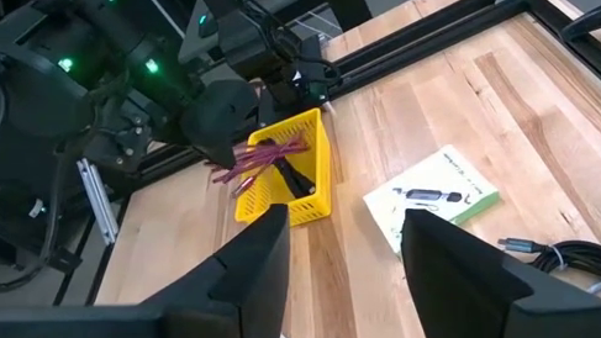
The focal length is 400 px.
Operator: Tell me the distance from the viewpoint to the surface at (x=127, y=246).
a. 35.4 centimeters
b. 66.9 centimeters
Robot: b
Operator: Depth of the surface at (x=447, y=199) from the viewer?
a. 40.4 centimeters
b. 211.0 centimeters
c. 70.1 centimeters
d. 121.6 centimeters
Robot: a
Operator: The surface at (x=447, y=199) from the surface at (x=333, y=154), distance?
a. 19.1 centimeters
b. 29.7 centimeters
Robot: a
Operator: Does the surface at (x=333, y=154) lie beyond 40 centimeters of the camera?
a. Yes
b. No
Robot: a
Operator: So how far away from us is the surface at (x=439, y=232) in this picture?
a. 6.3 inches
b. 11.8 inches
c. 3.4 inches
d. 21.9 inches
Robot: c
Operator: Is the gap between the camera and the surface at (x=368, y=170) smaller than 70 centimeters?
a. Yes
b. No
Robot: a
